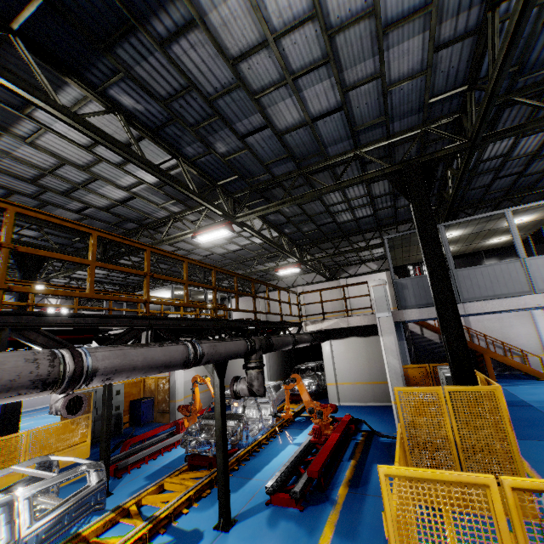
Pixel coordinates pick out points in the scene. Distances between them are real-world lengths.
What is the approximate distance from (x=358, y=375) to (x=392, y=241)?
6970 mm

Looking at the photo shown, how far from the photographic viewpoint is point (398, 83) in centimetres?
640

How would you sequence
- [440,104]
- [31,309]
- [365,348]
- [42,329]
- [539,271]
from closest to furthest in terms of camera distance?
[42,329] < [31,309] < [440,104] < [539,271] < [365,348]

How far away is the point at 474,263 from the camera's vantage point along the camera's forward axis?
63.7ft

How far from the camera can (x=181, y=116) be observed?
22.2 feet

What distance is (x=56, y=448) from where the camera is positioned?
936 centimetres

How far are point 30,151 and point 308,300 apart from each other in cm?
2036

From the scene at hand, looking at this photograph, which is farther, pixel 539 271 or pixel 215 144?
pixel 539 271

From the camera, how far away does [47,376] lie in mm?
2854

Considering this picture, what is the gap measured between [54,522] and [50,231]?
1190 cm

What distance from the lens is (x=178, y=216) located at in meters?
11.5

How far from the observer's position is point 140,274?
4.86 m

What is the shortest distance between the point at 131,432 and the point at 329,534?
1127 centimetres

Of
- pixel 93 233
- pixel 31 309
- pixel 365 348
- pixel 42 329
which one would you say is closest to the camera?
pixel 42 329

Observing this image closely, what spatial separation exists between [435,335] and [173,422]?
18036 mm

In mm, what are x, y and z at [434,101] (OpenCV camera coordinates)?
(4245, -4445, 7094)

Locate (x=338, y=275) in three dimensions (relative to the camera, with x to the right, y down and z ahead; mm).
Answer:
(5757, 330, 23469)

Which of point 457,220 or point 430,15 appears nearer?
point 430,15

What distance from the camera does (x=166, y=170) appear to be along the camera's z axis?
8.76m

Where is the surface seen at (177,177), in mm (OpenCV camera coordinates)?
(-3196, -3196, 9172)

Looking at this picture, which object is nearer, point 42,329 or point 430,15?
point 42,329

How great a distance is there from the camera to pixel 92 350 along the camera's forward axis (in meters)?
3.39

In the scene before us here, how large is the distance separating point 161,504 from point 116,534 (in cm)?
101
